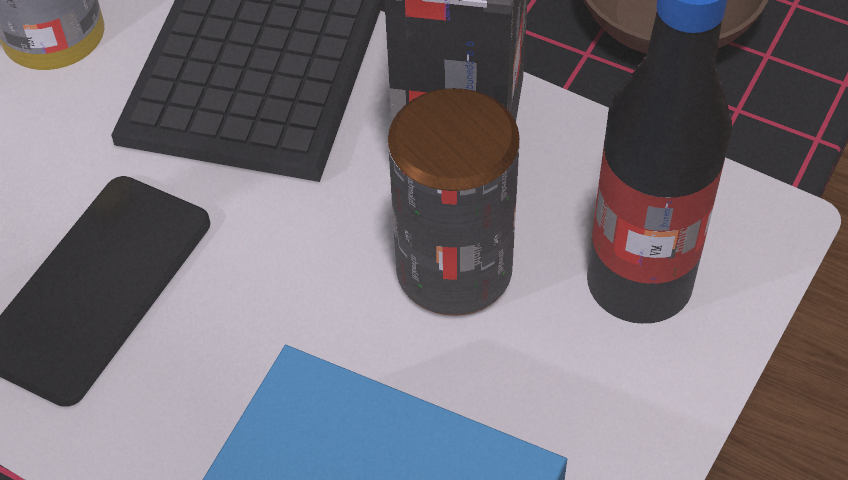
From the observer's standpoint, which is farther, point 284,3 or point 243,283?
point 284,3

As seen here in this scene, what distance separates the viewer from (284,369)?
0.693 metres

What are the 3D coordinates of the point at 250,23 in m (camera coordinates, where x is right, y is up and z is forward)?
(-0.110, 0.138, 0.904)

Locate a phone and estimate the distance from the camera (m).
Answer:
(96, 288), 0.795 m

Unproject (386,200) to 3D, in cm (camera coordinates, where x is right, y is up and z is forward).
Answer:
(-2.2, 2.3, 83.8)

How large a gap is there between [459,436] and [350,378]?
0.202 feet

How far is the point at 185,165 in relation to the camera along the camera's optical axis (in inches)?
33.71

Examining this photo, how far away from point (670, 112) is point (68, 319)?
0.351 metres

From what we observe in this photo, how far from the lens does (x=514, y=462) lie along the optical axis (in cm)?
66.1

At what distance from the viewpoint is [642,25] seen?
0.911m

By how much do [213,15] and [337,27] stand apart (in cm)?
8.1

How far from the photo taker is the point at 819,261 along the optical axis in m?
0.806

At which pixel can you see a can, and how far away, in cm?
(454, 199), 69.9 cm

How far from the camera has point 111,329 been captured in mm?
779

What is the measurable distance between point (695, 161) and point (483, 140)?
0.105 metres

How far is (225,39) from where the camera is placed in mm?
895

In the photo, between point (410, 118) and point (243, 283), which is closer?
point (410, 118)

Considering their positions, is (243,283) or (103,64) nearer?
(243,283)

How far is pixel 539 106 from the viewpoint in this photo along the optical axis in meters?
0.878
